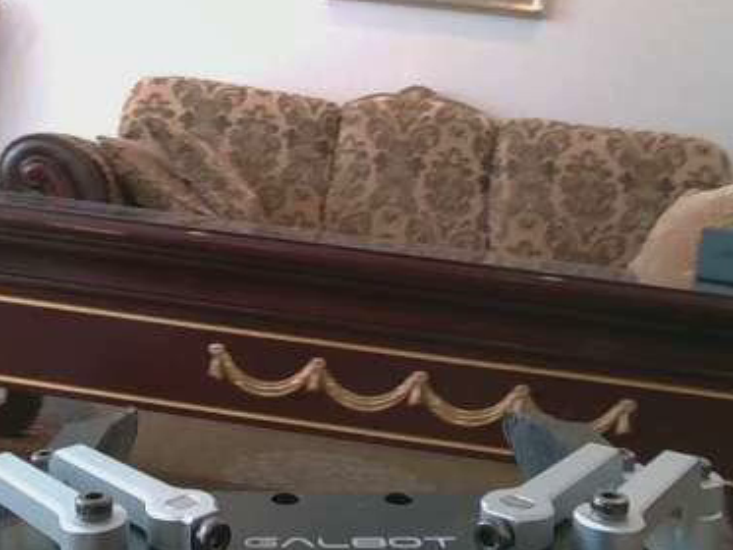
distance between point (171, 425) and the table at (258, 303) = 1.06m
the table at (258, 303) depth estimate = 0.83m
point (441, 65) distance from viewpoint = 2.85m
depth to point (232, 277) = 0.82m
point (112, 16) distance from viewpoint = 2.82m
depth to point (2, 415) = 1.54m
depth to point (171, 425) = 1.78m
